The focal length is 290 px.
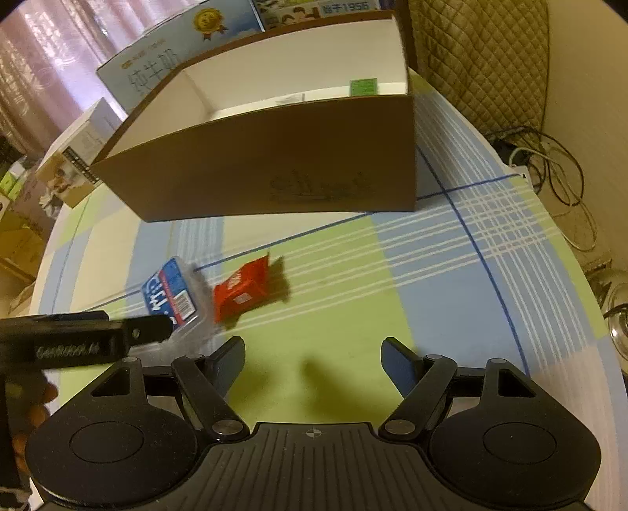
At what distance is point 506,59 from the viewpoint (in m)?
0.429

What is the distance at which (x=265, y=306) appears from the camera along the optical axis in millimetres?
244

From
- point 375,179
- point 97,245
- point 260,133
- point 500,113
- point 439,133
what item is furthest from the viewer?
point 500,113

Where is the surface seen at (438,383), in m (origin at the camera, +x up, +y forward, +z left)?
(-0.032, 0.075, -0.036)

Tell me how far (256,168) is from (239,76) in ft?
0.888

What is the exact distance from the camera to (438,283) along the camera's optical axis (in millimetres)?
211

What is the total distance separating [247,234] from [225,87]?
0.967 feet

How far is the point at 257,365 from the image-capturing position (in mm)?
221

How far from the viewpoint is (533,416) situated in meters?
0.050

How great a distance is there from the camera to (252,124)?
18.6cm

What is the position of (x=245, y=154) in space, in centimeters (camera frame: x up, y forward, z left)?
(9.4, 21.6, 5.4)

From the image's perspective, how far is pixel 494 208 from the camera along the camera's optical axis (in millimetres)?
224

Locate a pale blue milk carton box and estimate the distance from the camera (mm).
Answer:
(165, 59), 336 mm

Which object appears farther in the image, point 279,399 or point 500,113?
point 500,113

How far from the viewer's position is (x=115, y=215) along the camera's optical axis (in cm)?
39.6

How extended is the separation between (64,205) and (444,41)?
924 mm

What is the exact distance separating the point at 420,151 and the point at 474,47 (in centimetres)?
44.6

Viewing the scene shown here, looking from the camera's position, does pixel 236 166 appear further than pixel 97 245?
No
